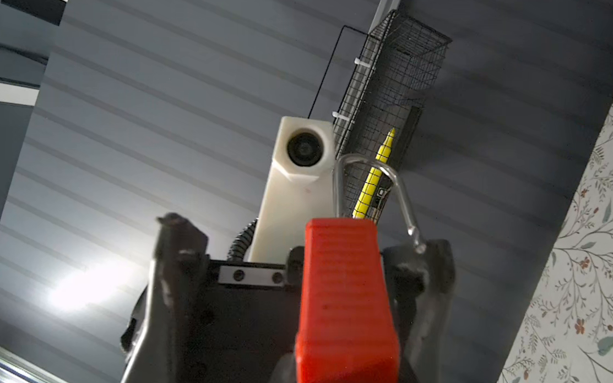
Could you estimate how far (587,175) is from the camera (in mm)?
495

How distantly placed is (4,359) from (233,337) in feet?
2.796

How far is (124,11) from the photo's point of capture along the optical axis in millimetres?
688

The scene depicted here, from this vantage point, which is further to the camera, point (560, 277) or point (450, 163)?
point (450, 163)

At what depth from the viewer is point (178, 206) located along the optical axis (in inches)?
27.68

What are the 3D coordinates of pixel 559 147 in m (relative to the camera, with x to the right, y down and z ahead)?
(0.418, -0.068, 0.566)

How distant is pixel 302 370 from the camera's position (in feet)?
0.237

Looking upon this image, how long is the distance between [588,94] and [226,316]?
649 mm

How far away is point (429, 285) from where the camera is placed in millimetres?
130

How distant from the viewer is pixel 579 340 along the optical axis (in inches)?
16.14

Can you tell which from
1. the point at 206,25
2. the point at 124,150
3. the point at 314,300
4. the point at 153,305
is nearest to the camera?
the point at 314,300

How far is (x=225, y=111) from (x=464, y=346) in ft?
1.851

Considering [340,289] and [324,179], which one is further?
[324,179]

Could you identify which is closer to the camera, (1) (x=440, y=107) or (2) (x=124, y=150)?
(1) (x=440, y=107)

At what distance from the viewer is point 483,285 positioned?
61.1 centimetres

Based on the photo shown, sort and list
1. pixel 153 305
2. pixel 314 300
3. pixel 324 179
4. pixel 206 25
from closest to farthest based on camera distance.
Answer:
1. pixel 314 300
2. pixel 153 305
3. pixel 324 179
4. pixel 206 25

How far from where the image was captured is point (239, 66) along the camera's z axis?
0.655m

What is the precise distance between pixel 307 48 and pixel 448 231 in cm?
38.2

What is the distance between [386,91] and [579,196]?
1.071ft

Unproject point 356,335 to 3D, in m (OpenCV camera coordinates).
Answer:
(0.010, 0.026, 0.074)

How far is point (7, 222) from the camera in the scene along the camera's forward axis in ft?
2.540

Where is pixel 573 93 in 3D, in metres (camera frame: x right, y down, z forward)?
(0.437, -0.150, 0.554)

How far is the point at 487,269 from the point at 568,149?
22.9 cm
